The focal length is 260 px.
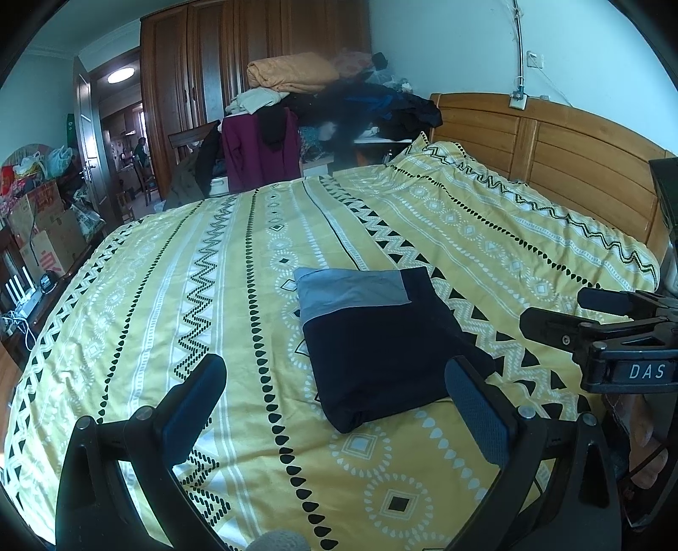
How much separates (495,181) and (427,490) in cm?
103.0

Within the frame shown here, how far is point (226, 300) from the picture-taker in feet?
1.825

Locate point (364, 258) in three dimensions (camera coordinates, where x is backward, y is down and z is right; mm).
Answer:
(-679, -61, 67)

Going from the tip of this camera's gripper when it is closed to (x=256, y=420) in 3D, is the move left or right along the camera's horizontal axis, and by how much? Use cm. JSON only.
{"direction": "left", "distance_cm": 11.8}

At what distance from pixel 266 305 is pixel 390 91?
1.659 metres

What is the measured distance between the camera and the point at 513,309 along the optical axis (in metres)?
0.468

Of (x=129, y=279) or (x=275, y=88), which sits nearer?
(x=129, y=279)

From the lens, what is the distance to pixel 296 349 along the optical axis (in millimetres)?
443

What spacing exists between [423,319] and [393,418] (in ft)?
0.620

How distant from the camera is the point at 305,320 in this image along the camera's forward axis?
480mm

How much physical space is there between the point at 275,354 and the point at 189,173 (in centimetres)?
172.1

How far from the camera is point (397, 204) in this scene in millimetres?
926

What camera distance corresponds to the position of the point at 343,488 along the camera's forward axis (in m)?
0.242

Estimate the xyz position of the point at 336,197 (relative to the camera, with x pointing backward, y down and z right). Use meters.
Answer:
(-1.054, -0.351, -0.008)

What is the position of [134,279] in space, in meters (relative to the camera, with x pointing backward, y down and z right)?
(-0.633, -0.008, -0.640)

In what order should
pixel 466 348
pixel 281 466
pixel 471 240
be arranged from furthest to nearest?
pixel 471 240 > pixel 466 348 > pixel 281 466

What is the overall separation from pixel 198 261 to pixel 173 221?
20.42 inches

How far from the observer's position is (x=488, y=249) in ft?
2.126

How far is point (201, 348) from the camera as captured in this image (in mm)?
436

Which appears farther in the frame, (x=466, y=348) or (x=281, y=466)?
(x=466, y=348)

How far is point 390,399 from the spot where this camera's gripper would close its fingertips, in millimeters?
237

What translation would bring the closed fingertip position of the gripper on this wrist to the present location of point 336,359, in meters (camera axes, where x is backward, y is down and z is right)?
(-0.257, 0.084, -0.003)

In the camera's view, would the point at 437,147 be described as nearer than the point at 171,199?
Yes

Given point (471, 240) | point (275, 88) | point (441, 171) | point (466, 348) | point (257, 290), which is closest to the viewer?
point (466, 348)

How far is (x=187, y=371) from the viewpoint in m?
0.390

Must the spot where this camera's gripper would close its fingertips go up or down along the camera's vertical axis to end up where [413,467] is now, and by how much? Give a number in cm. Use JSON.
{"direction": "down", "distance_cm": 19.6}

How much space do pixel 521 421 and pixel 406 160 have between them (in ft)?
4.453
